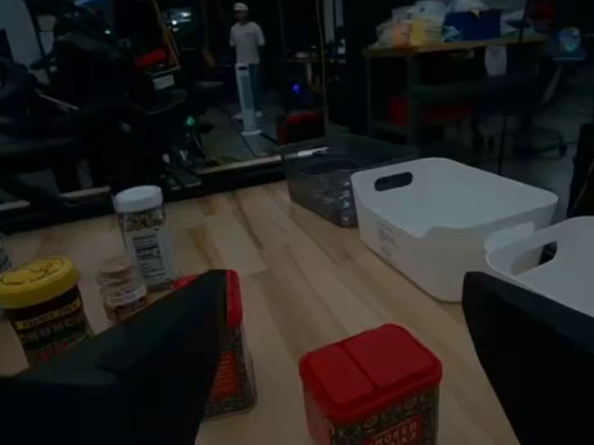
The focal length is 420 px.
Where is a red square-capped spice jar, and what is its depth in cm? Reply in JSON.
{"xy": [369, 375], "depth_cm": 20.3}
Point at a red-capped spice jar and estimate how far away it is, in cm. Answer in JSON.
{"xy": [233, 399], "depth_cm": 28.3}
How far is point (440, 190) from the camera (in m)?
0.53
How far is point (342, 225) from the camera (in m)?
0.57
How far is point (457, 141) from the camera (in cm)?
366.0
